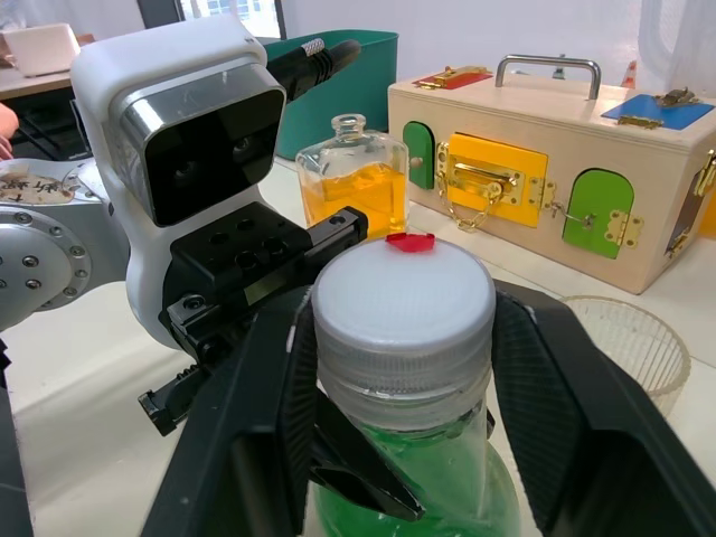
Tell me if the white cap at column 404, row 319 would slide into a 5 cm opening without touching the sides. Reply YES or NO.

YES.

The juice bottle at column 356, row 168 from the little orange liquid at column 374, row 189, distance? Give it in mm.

Approximately 25 mm.

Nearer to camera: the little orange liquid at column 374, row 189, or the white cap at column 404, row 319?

Pretty sure it's the white cap.

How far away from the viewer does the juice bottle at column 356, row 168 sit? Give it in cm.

37.8 cm or so.

